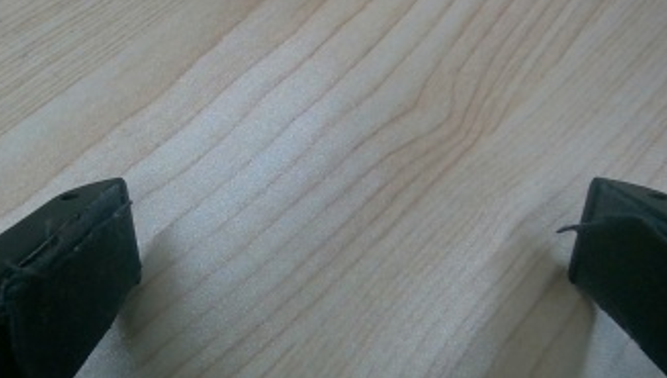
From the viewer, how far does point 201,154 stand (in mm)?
109

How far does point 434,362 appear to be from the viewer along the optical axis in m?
0.091

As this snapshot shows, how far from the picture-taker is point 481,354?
0.303 ft

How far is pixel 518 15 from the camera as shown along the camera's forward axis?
0.131 meters

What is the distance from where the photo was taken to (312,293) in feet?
0.316

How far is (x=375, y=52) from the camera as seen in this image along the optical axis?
0.408ft

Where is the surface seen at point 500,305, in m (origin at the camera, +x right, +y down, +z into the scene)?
(0.036, 0.025, 0.097)

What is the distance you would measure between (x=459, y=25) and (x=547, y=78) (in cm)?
2.8

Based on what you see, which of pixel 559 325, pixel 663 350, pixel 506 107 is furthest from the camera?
pixel 506 107

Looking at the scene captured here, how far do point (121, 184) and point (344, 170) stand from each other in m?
0.050

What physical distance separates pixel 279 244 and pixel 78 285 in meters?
0.044

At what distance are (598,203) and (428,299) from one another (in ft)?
0.125

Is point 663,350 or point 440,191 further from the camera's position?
point 440,191

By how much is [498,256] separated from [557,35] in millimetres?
70

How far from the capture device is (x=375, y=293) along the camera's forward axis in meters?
0.097

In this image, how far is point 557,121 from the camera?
0.383ft

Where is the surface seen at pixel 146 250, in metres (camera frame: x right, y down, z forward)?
(-0.042, 0.014, 0.099)

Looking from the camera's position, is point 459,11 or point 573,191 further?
point 459,11

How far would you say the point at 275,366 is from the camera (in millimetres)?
90

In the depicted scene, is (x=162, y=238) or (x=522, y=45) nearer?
(x=162, y=238)

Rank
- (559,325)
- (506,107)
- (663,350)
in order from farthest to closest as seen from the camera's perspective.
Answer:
(506,107) > (559,325) > (663,350)

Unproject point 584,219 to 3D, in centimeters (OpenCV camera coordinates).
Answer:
(4.8, 0.6, 8.6)

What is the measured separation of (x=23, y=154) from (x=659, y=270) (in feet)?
0.441
